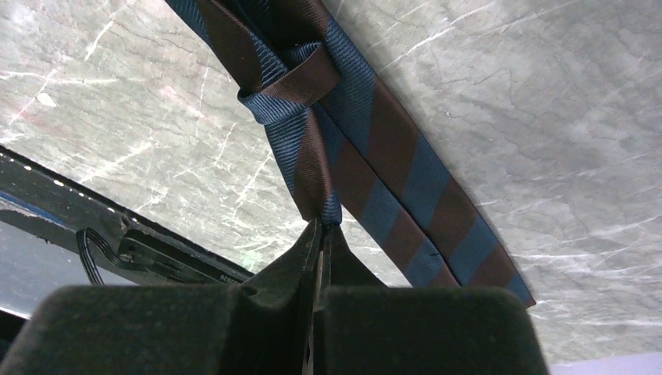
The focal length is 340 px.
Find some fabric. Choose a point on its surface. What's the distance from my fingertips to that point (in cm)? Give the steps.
Where the fingertips would meet: pixel (324, 228), depth ≈ 14.9 cm
Fabric: pixel (357, 159), depth ≈ 16.3 cm
Forward = object depth - fingertip depth = 16.3 - 14.9 = 1.4 cm
Right of the fingertips ≈ 1.5 cm
Down from the fingertips ≈ -3.1 cm
Total distance = sqrt(forward^2 + right^2 + down^2) = sqrt(1.4^2 + 1.5^2 + (-3.1)^2) = 3.7 cm
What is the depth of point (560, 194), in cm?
16.2
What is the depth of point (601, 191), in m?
0.155
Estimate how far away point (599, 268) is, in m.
0.194
